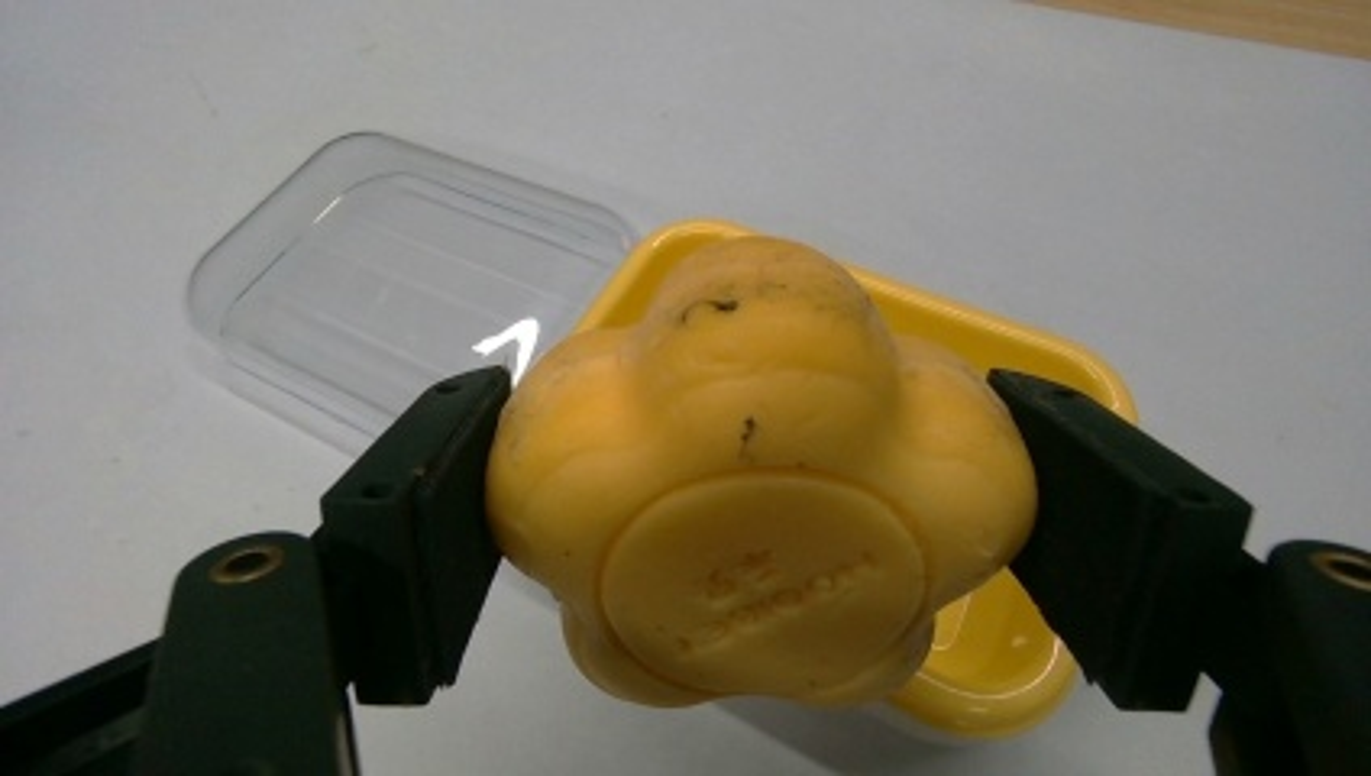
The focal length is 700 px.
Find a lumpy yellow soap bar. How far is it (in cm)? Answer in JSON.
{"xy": [758, 480], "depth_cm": 6.7}
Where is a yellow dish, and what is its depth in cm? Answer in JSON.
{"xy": [991, 683], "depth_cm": 13.2}
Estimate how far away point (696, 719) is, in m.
0.16
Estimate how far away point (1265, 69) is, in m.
0.26
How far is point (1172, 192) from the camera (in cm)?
23.4
